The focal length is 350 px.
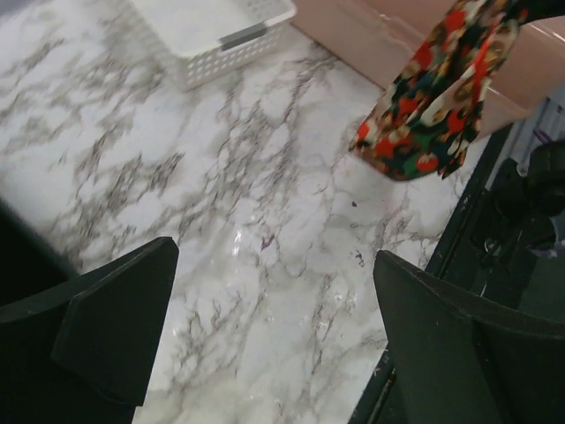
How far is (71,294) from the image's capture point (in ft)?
0.28

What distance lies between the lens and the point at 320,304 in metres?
0.45

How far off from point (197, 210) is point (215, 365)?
0.19 metres

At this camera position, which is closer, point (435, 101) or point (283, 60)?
point (435, 101)

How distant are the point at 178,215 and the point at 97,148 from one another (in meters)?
0.14

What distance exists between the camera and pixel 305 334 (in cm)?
43.5

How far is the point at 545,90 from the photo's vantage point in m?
0.47

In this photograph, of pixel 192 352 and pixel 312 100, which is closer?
pixel 192 352

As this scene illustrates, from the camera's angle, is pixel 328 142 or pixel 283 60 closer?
pixel 328 142

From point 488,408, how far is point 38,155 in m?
0.53

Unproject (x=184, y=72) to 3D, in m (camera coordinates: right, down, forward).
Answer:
(-0.139, -0.197, 0.473)

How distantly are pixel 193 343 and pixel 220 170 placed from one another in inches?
9.00

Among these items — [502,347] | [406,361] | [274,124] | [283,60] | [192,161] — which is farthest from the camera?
[283,60]

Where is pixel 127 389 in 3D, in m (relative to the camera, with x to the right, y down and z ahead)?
(-0.052, 0.057, 0.113)

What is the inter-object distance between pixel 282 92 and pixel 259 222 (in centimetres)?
23.0

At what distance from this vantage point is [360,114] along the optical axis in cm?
58.3

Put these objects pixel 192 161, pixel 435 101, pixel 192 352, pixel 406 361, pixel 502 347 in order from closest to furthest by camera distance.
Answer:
1. pixel 502 347
2. pixel 406 361
3. pixel 435 101
4. pixel 192 352
5. pixel 192 161

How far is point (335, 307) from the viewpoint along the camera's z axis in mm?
455

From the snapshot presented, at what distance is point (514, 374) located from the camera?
62mm

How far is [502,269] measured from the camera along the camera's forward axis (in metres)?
0.53

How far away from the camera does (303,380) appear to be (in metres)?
0.41

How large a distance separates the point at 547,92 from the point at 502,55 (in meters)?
0.30

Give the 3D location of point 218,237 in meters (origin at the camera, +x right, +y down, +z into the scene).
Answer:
(-0.087, 0.027, 0.453)
